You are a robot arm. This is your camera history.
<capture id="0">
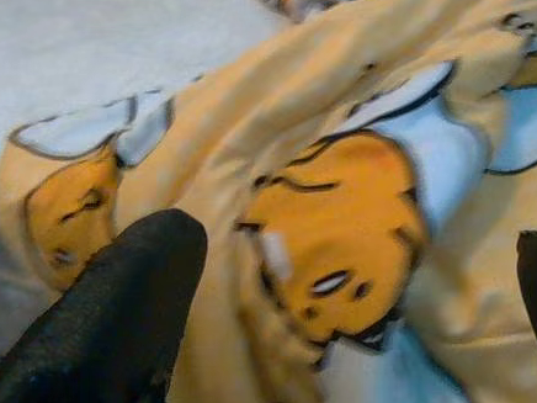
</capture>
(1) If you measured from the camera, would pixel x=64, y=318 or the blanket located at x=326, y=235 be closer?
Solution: pixel x=64, y=318
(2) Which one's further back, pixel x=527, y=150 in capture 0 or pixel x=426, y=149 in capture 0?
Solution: pixel x=527, y=150 in capture 0
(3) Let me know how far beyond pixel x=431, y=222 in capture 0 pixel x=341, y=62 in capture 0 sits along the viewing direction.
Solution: 13 centimeters
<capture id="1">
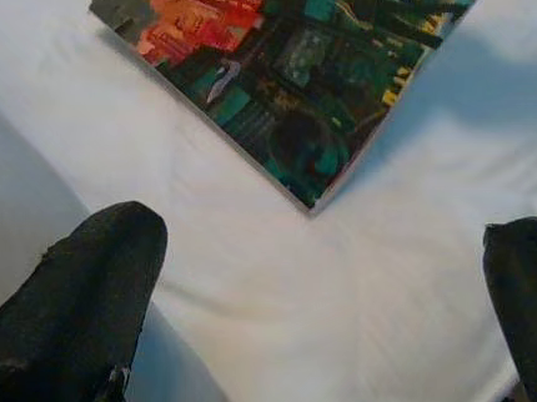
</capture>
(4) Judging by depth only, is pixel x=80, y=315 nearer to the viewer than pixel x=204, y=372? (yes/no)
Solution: yes
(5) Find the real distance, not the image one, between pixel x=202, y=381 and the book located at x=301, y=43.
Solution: 17 centimeters
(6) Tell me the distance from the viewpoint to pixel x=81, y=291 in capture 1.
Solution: 7 centimeters
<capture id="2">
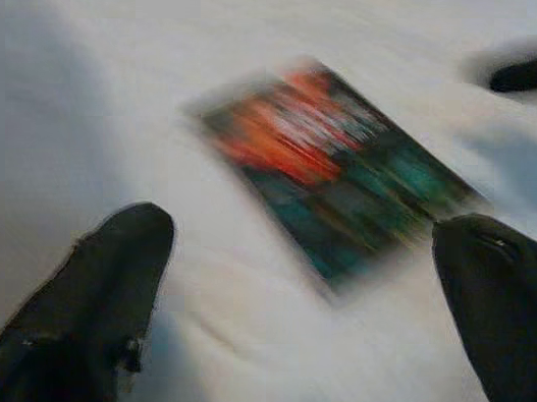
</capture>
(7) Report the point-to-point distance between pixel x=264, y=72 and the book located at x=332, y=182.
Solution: 16 centimeters
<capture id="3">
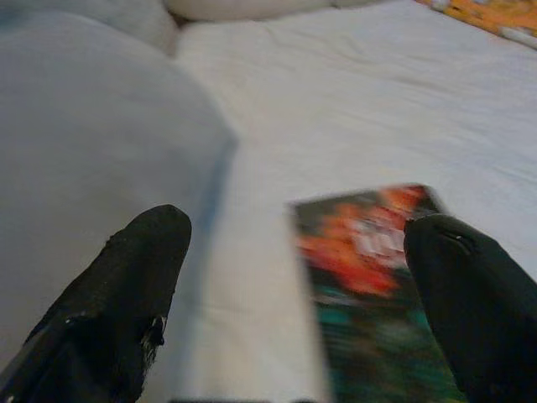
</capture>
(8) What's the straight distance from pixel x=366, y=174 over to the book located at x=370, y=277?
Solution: 16 centimeters
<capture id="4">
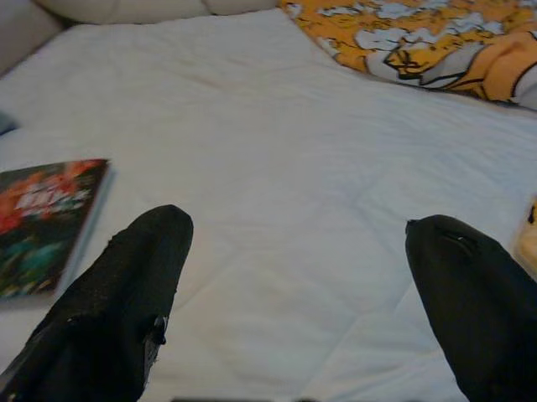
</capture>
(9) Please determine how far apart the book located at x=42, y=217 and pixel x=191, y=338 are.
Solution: 23 centimeters
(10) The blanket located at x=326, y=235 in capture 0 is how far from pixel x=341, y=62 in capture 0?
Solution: 16 centimeters
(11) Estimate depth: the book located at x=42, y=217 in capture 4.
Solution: 38 centimeters
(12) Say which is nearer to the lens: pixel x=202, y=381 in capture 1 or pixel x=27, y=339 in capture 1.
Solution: pixel x=27, y=339 in capture 1
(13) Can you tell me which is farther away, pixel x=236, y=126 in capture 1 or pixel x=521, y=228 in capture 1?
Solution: pixel x=236, y=126 in capture 1
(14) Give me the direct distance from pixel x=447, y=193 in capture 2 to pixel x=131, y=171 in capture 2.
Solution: 25 centimeters
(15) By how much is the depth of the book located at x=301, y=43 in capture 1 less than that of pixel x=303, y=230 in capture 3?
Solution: 7 centimeters
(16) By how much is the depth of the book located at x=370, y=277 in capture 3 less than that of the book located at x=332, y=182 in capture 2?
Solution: 5 centimeters
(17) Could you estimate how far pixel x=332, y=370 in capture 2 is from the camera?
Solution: 25 centimeters
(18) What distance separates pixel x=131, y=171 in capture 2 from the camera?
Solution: 33 centimeters
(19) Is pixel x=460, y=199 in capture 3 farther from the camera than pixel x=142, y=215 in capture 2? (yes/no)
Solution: yes
